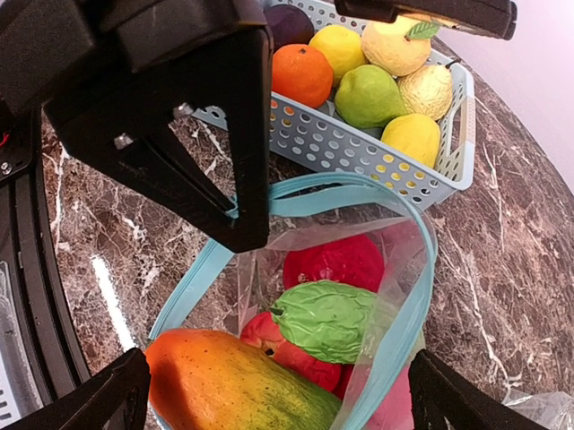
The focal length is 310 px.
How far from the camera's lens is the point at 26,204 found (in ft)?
0.798

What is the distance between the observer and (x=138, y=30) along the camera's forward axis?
40 millimetres

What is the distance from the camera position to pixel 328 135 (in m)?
0.244

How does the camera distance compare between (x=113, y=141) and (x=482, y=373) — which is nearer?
(x=113, y=141)

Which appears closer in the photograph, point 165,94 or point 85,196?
point 165,94

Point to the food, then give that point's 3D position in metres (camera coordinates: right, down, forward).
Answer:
(333, 319), at (0.024, 0.046, 0.129)

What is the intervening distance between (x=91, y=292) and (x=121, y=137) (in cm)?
20.3

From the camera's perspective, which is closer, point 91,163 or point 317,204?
point 91,163

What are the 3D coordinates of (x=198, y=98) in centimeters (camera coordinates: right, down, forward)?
(-1.9, -2.8, 6.9)

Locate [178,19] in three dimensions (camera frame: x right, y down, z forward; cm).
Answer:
(-1.6, -3.1, 4.0)

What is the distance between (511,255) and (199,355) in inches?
14.22

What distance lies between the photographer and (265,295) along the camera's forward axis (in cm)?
24.2

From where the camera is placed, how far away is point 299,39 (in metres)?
0.319

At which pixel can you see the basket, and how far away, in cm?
(359,153), 24.4 cm

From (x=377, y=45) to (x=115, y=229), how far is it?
0.310 m

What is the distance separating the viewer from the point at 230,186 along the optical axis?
0.283 meters

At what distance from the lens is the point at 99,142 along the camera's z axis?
0.076m

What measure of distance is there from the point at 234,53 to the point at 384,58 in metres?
0.276

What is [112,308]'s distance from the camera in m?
0.219
